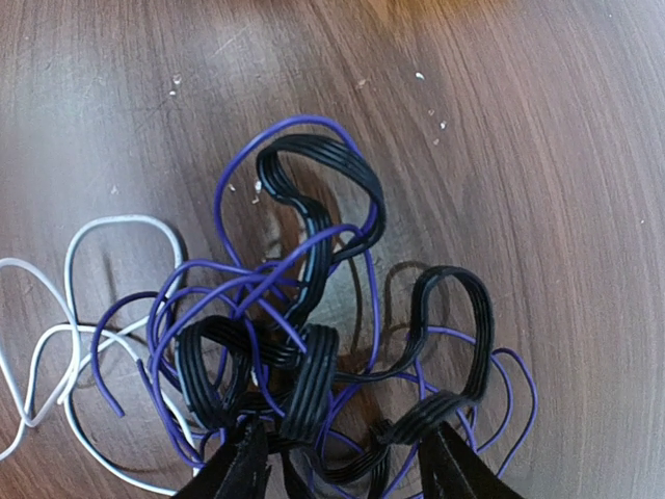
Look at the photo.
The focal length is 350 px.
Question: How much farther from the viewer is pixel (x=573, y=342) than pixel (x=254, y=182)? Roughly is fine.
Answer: 0.03 m

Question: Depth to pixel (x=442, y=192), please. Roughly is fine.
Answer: 0.12 m

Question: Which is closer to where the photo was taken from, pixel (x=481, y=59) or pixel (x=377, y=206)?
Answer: Pixel (x=377, y=206)

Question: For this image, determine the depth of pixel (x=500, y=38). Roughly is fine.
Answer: 0.13 m

